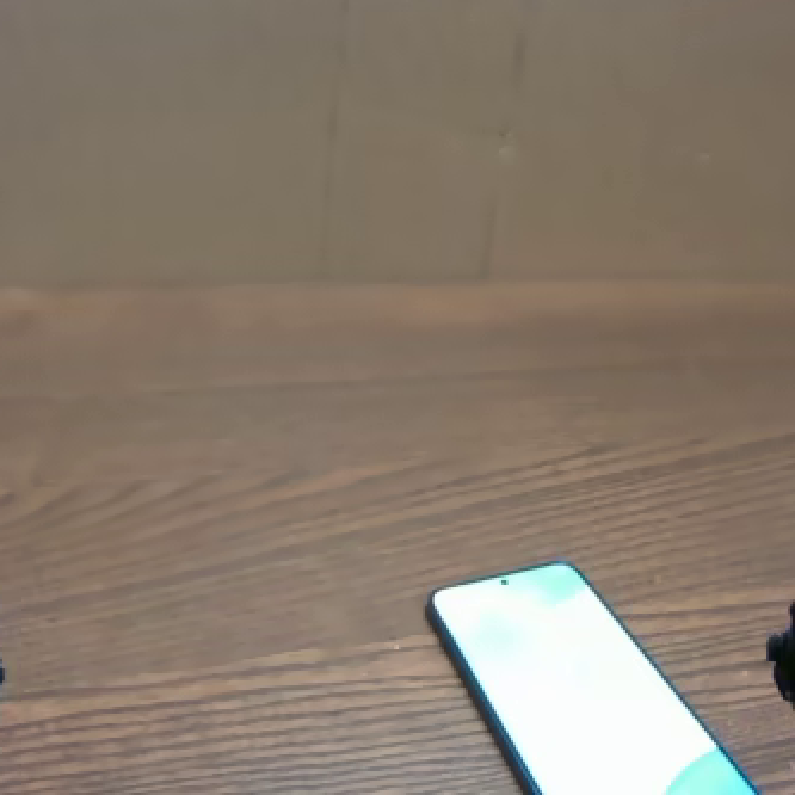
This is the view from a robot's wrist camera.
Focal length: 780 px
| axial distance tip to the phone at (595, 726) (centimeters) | 12.8 |
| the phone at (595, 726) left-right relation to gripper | right |
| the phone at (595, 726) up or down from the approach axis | down |
